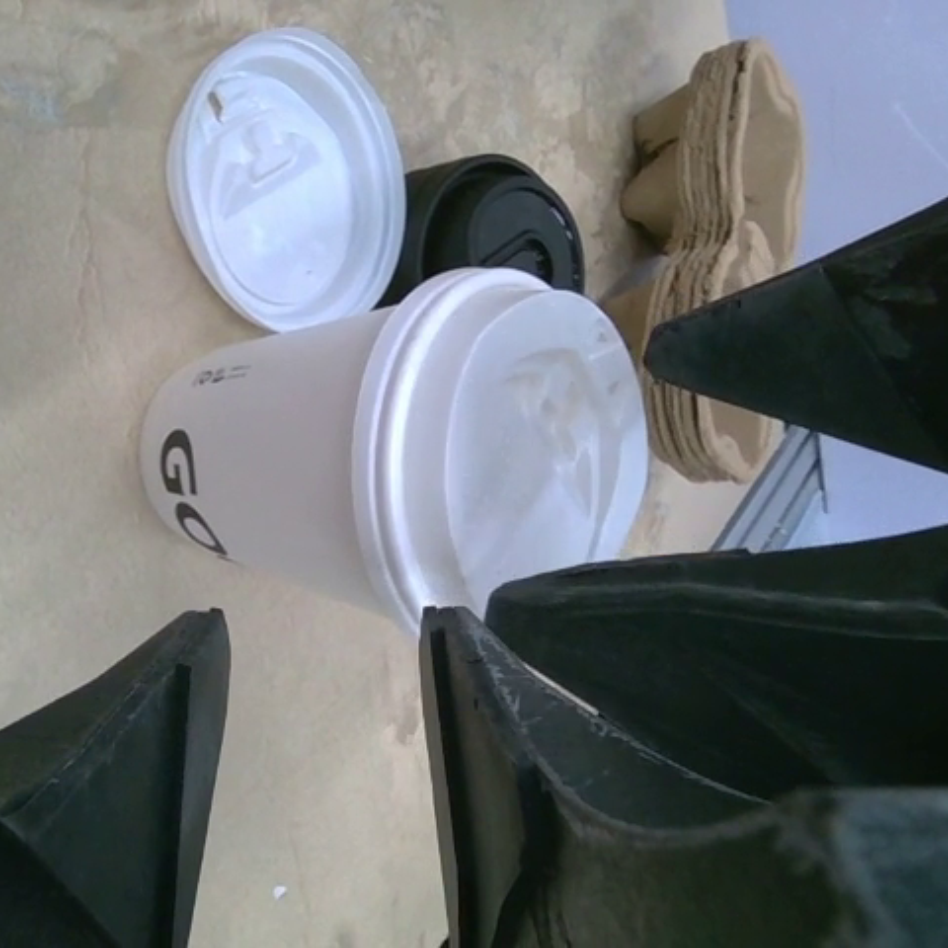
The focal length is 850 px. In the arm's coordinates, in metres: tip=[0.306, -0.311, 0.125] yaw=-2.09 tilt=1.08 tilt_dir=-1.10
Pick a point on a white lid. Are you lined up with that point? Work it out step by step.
White lid: pixel (287, 178)
Going straight down, the gripper lands at: (37, 573)
Error right in the picture ~ 0.076 m
Error up in the picture ~ 0.123 m
Picture right, in the arm's axes = (cos(yaw), sin(yaw)) = (cos(-2.09), sin(-2.09)) = (-0.496, -0.868)
Picture up, in the arm's axes = (-sin(yaw), cos(yaw)) = (0.868, -0.496)
Move = error right * picture right + error up * picture up = 0.076 * (-0.496, -0.868) + 0.123 * (0.868, -0.496) = (0.069, -0.127) m
Target = tip + move = (0.306, -0.311) + (0.069, -0.127) = (0.375, -0.438) m
Length of the move = sqrt(0.069**2 + (-0.127)**2) = 0.145 m
Lined up (within 0.02 m)? 0.145 >= 0.02, so no
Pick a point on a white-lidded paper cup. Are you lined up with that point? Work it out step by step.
White-lidded paper cup: pixel (392, 453)
Going straight down, the gripper lands at: (37, 573)
Error right in the picture ~ 0.019 m
Error up in the picture ~ 0.031 m
Picture right, in the arm's axes = (cos(yaw), sin(yaw)) = (cos(-2.09), sin(-2.09)) = (-0.496, -0.868)
Picture up, in the arm's axes = (-sin(yaw), cos(yaw)) = (0.868, -0.496)
Move = error right * picture right + error up * picture up = 0.019 * (-0.496, -0.868) + 0.031 * (0.868, -0.496) = (0.017, -0.032) m
Target = tip + move = (0.306, -0.311) + (0.017, -0.032) = (0.323, -0.343) m
Length of the move = sqrt(0.017**2 + (-0.032)**2) = 0.036 m
Lined up (within 0.02 m)? 0.036 >= 0.02, so no
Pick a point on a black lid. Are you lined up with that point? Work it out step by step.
Black lid: pixel (490, 218)
Going straight down, the gripper lands at: (37, 573)
Error right in the picture ~ 0.140 m
Error up in the picture ~ 0.118 m
Picture right, in the arm's axes = (cos(yaw), sin(yaw)) = (cos(-2.09), sin(-2.09)) = (-0.496, -0.868)
Picture up, in the arm's axes = (-sin(yaw), cos(yaw)) = (0.868, -0.496)
Move = error right * picture right + error up * picture up = 0.140 * (-0.496, -0.868) + 0.118 * (0.868, -0.496) = (0.033, -0.180) m
Target = tip + move = (0.306, -0.311) + (0.033, -0.180) = (0.339, -0.491) m
Length of the move = sqrt(0.033**2 + (-0.180)**2) = 0.183 m
Lined up (within 0.02 m)? 0.183 >= 0.02, so no
